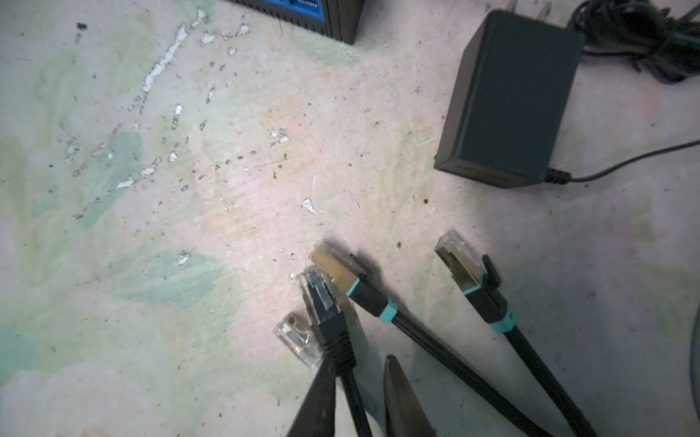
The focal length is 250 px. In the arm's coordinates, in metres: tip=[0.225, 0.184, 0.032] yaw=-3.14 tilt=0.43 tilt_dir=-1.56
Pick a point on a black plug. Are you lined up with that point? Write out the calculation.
Black plug: at (320, 299)
Spot straight below the gripper: (353, 354)
Gap right in the image ≈ -0.014 m
Gap up in the image ≈ 0.022 m
Image right, in the arm's axes = (cos(yaw), sin(yaw)) = (cos(-3.14), sin(-3.14)) = (-1.000, -0.002)
Image up, in the arm's axes = (-sin(yaw), cos(yaw)) = (0.002, -1.000)
Move = gap right * image right + gap up * image up = -0.014 * (-1.000, -0.002) + 0.022 * (0.002, -1.000) = (0.014, -0.022) m
Goal = tip + move = (0.225, 0.184) + (0.014, -0.022) = (0.239, 0.162) m
Distance to move = sqrt(0.014^2 + (-0.022)^2) = 0.026 m
Lined up (within 0.02 m)? 0.026 >= 0.02, so no
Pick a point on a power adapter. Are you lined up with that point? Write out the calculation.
Power adapter: at (508, 98)
Spot straight below the gripper: (353, 354)
Gap right in the image ≈ 0.054 m
Gap up in the image ≈ 0.092 m
Image right, in the arm's axes = (cos(yaw), sin(yaw)) = (cos(-3.14), sin(-3.14)) = (-1.000, -0.002)
Image up, in the arm's axes = (-sin(yaw), cos(yaw)) = (0.002, -1.000)
Move = gap right * image right + gap up * image up = 0.054 * (-1.000, -0.002) + 0.092 * (0.002, -1.000) = (-0.054, -0.092) m
Goal = tip + move = (0.225, 0.184) + (-0.054, -0.092) = (0.171, 0.092) m
Distance to move = sqrt((-0.054)^2 + (-0.092)^2) = 0.107 m
Lined up (within 0.02 m)? 0.107 >= 0.02, so no
